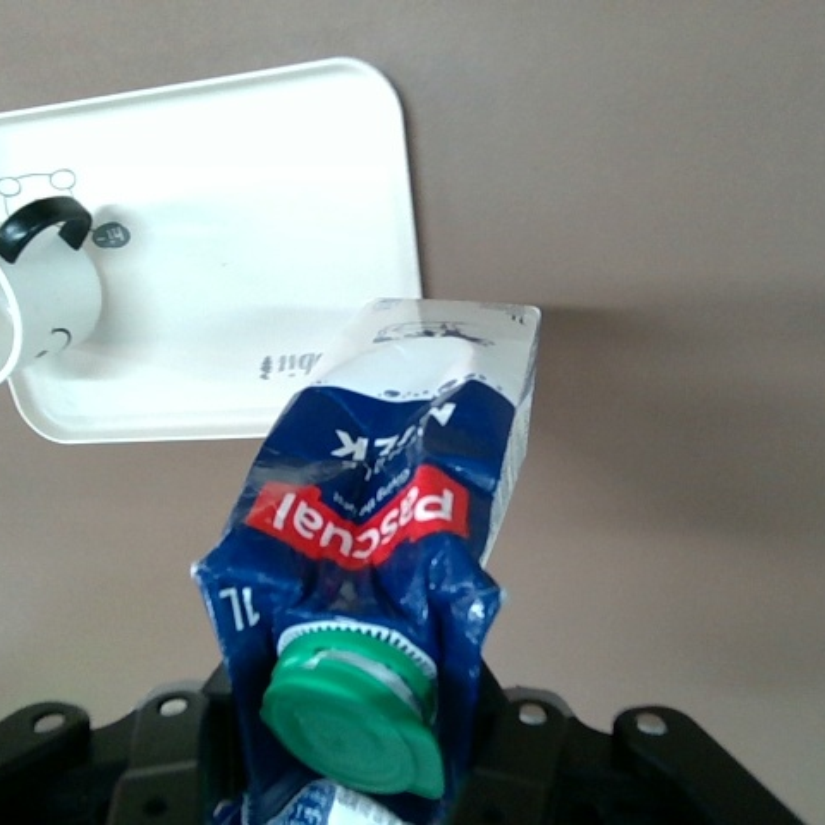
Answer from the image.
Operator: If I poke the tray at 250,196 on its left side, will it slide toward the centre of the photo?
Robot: yes
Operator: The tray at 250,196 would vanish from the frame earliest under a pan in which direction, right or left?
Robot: right
